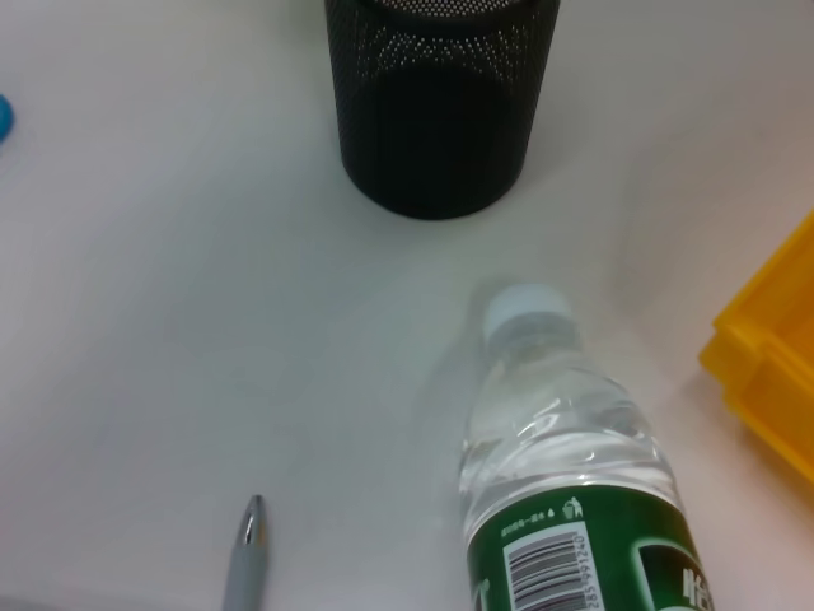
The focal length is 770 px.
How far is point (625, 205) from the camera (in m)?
0.314
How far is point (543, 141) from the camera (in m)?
0.329
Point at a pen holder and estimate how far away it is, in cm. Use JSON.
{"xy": [440, 102], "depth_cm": 25.5}
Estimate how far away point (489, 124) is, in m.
0.270
